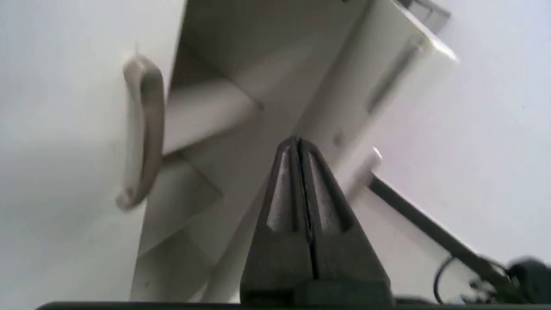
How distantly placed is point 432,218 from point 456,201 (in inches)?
4.09

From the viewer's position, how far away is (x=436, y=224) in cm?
102.9

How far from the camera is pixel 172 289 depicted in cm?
57.6

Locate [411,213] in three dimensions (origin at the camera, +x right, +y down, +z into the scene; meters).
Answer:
(0.520, 0.208, 1.044)

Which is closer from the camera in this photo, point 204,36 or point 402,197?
point 204,36

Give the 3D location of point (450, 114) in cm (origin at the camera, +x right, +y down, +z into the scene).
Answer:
(58.2, -14.3, 91.3)

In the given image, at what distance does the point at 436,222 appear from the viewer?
103.6 cm

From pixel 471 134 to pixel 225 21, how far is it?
2.867ft

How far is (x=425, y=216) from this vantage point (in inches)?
41.18

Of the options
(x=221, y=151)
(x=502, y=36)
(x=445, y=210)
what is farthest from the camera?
(x=445, y=210)

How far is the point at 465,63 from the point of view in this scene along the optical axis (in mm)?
828

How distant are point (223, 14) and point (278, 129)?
198 mm

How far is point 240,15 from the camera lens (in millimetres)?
426

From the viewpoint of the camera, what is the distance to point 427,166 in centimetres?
98.2

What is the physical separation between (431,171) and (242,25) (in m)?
0.86

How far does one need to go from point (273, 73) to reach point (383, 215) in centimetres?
83.2

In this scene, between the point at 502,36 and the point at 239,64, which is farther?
the point at 502,36

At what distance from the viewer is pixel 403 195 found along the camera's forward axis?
3.413ft

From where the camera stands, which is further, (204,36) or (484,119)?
(484,119)

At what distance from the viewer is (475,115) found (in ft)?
2.90

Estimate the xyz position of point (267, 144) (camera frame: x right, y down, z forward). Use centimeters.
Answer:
(-0.9, -2.4, 48.6)

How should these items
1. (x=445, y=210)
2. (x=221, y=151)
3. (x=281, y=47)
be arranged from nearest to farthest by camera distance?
1. (x=281, y=47)
2. (x=221, y=151)
3. (x=445, y=210)

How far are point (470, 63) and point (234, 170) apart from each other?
2.543 feet
